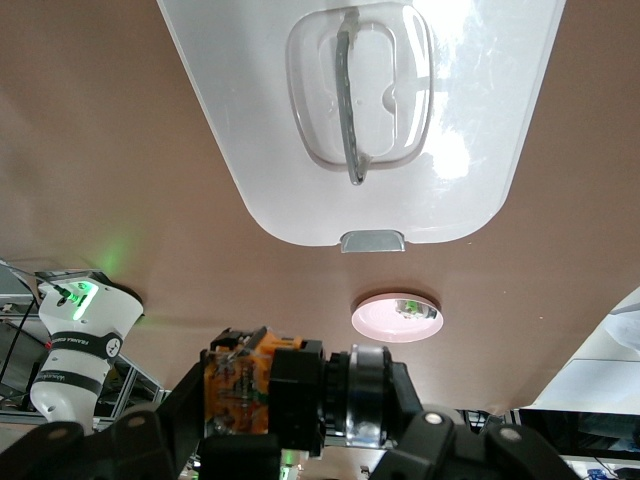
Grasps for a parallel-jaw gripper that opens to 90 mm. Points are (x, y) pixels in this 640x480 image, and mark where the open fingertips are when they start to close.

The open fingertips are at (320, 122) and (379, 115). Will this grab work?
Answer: Yes

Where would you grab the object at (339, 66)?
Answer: [[326, 111], [370, 107]]

